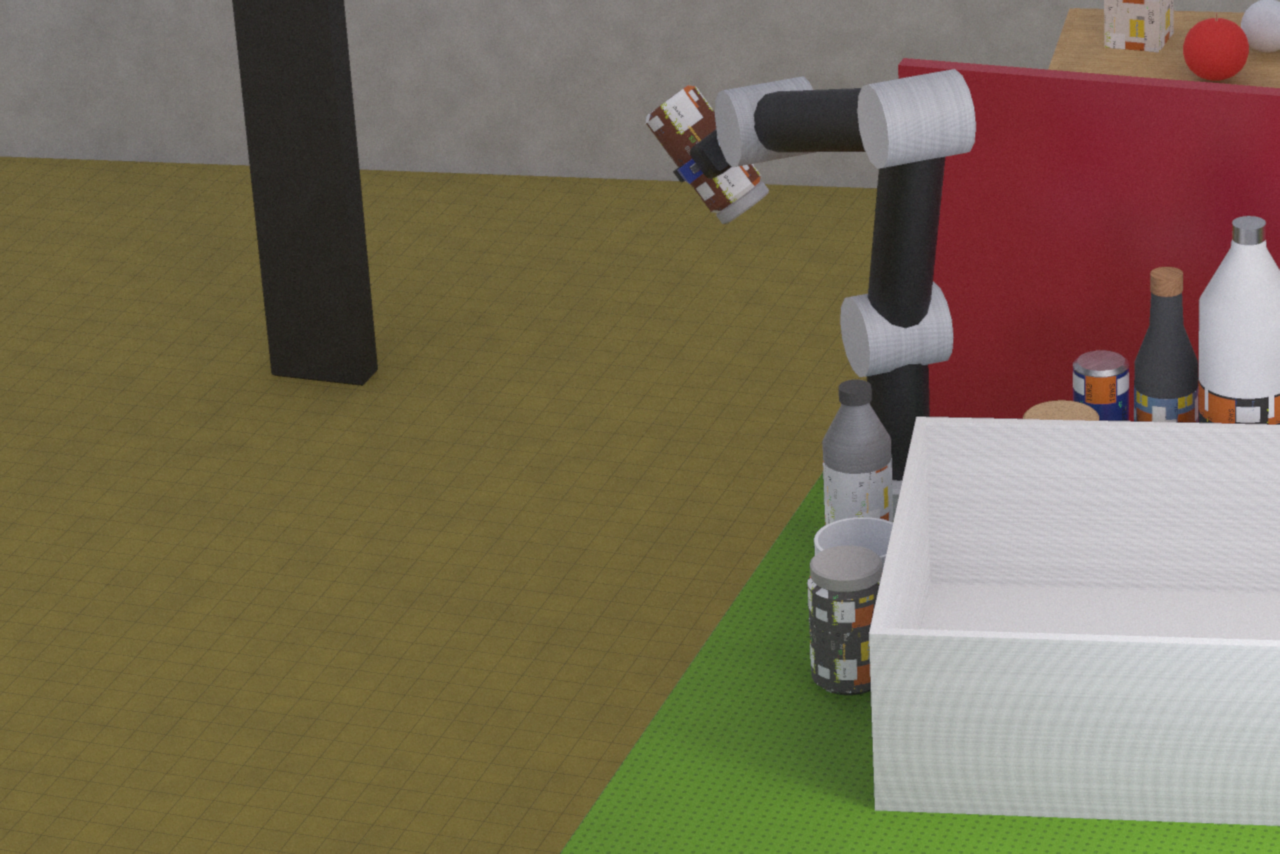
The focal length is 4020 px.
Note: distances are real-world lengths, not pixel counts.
[request] How far are point 1099,572 and point 808,457 from each other?
[reply] 2.17 m.
[request] How far from the camera would you say point 808,457 is?
[reply] 5.84 m.
[request] Estimate the true distance between the bottle at 857,459 and point 845,368.
[reply] 2.43 m.
[request] If I'm looking through this camera, how far away is the jar at 842,617?
[reply] 3.51 m.
[request] What's the depth to the bottle at 857,459?
[reply] 3.68 m.
[request] Looking at this photo, what's the depth of point 1099,572?
[reply] 3.68 m.
